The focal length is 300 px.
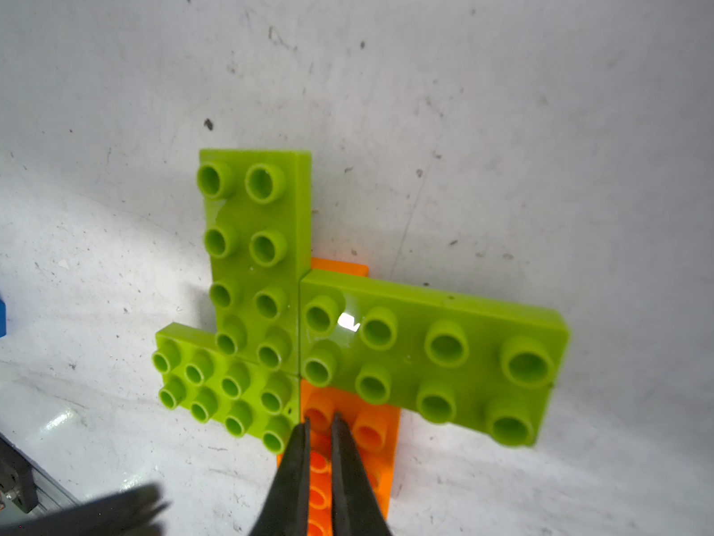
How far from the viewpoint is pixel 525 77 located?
0.075 meters

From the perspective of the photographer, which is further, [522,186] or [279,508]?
[522,186]

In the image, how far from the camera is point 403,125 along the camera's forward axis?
3.31 inches

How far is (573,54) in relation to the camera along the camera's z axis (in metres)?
0.072

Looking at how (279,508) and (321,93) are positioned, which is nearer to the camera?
(279,508)

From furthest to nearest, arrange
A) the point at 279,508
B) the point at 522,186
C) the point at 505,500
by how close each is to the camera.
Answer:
1. the point at 505,500
2. the point at 522,186
3. the point at 279,508

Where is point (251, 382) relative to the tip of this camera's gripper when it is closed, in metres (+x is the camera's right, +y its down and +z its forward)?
(-0.028, -0.013, 0.009)

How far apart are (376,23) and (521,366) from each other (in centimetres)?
8.7

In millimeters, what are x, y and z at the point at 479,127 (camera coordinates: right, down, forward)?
(30, -33, 80)

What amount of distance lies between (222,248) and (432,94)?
70 mm

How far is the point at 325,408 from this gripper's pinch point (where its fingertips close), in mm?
9

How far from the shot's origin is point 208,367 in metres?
0.105

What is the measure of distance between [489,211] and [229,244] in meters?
0.072

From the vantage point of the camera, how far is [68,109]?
0.113 meters

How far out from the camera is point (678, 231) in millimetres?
77

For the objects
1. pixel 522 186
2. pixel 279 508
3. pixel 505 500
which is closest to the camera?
pixel 279 508

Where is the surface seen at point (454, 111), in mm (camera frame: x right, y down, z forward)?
(24, -37, 80)

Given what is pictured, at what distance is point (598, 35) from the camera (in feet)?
0.230

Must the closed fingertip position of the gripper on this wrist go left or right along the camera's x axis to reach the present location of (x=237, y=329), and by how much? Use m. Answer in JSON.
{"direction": "left", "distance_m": 0.029}

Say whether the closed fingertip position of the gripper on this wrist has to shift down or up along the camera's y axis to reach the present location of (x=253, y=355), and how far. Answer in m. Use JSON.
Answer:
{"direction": "up", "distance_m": 0.023}

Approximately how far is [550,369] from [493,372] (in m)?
0.011

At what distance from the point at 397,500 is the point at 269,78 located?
150 mm

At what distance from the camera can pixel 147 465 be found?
17.1cm

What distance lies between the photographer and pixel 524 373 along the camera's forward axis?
0.074 m

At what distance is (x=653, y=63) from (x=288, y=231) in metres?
0.086

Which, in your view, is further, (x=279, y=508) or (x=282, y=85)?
(x=282, y=85)

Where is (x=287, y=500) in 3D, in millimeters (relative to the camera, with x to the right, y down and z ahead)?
(-15, 46, 63)
